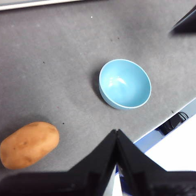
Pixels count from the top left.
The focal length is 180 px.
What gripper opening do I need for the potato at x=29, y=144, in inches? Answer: 2.4 inches
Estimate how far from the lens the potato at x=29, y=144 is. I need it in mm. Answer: 294 millimeters
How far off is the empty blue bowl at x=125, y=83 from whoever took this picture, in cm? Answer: 45.8 centimeters
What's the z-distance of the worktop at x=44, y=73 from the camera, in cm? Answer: 40.3 centimeters
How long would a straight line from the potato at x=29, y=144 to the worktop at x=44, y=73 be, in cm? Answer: 16.8 centimeters
